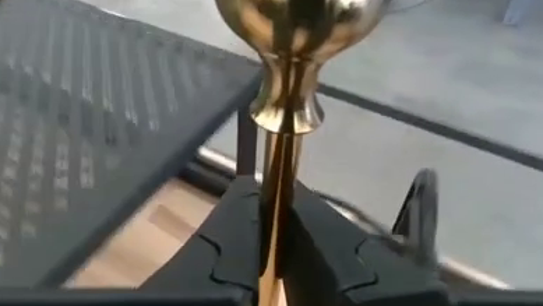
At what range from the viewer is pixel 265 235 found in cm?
9.0

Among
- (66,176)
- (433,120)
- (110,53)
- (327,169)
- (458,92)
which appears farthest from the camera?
(458,92)

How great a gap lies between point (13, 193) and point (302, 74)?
156mm

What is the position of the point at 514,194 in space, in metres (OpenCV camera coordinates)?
(0.824, 0.139, 1.657)

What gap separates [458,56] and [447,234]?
118.4 cm

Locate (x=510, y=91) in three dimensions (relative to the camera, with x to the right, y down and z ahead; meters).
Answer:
(1.067, -0.281, 2.145)

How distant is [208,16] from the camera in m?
2.41

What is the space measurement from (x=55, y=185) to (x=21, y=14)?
0.17 metres

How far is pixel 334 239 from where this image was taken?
0.07 metres

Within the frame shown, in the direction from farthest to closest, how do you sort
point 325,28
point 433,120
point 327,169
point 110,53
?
point 433,120 > point 327,169 > point 110,53 > point 325,28

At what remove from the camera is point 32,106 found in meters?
0.23

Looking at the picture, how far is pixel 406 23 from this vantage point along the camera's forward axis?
8.432 ft

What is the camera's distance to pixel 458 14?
2.71m

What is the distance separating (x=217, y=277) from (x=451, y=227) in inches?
62.04

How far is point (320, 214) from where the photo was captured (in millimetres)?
83

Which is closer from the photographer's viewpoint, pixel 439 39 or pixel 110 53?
pixel 110 53

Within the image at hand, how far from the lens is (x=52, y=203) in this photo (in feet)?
0.60

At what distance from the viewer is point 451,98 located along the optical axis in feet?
6.76

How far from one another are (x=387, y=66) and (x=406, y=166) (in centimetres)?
68.5

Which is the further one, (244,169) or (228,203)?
(244,169)

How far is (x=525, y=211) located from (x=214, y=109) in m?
1.63

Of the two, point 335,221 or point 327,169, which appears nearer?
point 335,221

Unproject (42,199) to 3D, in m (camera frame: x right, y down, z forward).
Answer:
(-0.096, 0.019, 0.183)
